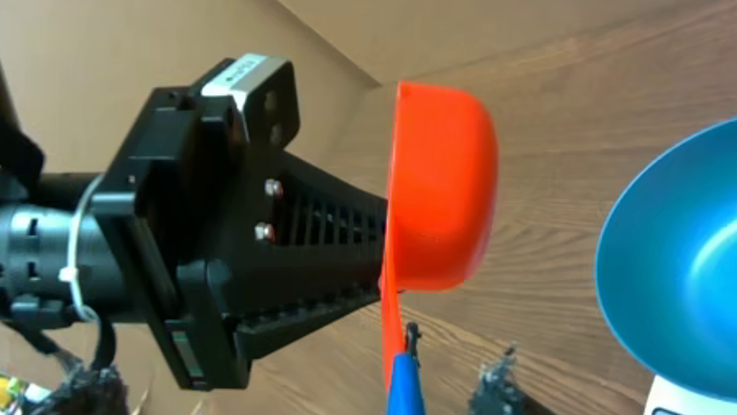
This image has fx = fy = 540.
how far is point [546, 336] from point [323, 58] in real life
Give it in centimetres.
66.5
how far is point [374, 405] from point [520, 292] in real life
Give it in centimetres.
21.3
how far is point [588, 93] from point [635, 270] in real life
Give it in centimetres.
28.3
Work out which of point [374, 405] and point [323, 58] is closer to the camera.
point [374, 405]
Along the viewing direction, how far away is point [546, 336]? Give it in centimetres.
48.9
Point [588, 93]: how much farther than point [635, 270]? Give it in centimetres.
22.5
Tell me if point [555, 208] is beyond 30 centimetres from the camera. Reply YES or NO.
YES
